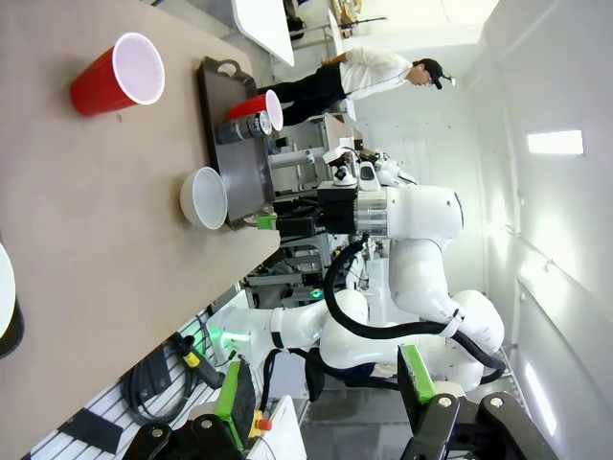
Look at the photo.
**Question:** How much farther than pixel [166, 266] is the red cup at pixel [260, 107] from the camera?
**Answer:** 124mm.

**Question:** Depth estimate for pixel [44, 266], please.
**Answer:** 356mm.

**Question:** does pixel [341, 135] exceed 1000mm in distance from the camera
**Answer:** Yep.

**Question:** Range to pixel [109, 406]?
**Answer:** 480mm.

